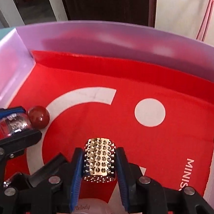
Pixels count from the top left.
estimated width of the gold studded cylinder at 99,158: 2.2 cm
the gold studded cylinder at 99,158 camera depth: 10.4 cm
